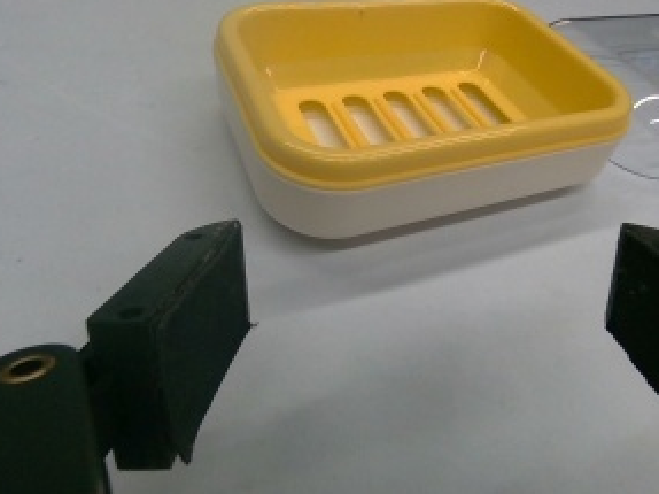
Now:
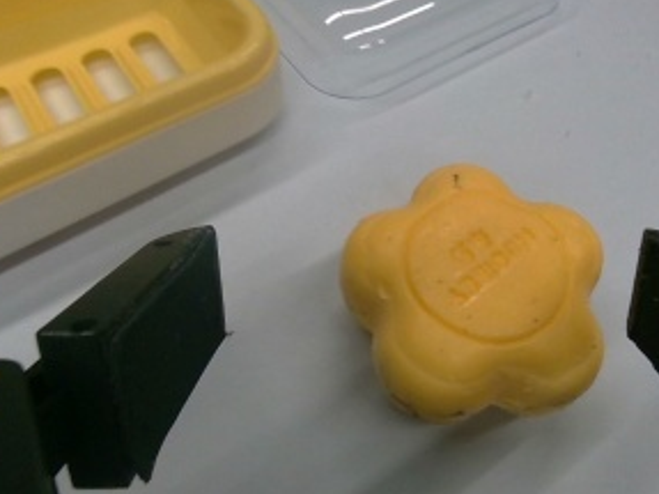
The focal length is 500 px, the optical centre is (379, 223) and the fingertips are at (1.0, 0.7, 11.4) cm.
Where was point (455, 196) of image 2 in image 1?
out of view
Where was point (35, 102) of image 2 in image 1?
[392, 115]
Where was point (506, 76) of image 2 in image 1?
out of view
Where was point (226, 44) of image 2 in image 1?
[566, 104]
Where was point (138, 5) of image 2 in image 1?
[464, 61]
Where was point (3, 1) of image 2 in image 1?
[385, 31]
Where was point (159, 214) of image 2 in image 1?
[493, 231]
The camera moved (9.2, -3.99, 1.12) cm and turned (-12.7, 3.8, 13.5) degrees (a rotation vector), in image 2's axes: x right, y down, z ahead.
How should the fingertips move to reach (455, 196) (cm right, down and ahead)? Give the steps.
Match in image 1: out of view, so can't triangulate
Estimated depth ≈ 12.1 cm
Right of the camera = (x - centre x) × depth / focal length = (455 - 379) × 12.1 / 500 = 1.8 cm
Down from the camera = (y - centre y) × depth / focal length = (196 - 223) × 12.1 / 500 = -0.7 cm
From the fingertips = (right, down, depth) - fingertips = (1.8, -0.7, 12.1) - (1.0, 0.7, 11.4) = (0.8, -1.4, 0.7) cm
Is that point where the fingertips would close? maybe
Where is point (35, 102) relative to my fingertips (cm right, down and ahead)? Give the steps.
Match in image 1: (392, 115)
Lens distortion: small
Corrected for the turn = (392, 115) rotated by (12.7, -3.8, -13.5) degrees = (317, -4)
Shift in x = 317 - 35 = 282 px
Pixels from centre = 317 - 379 = -62 px
Depth = (focal length × move right - pixels from centre × move ahead) / shift = (500 × 9.2 - (-62) × 1.12) / 282 = (4600 - (-69.44)) / 282 = 4669.44 / 282 = 16.6 cm
Right of the camera = (x - centre x) × depth / focal length = (35 - 379) × 16.6 / 500 = -11.4 cm
Down from the camera = (y - centre y) × depth / focal length = (102 - 223) × 16.6 / 500 = -4.0 cm
From the fingertips = (right, down, depth) - fingertips = (-11.4, -4.0, 16.6) - (1.0, 0.7, 11.4) = (-12.4, -4.7, 5.2) cm
Is that point where the fingertips would close? no
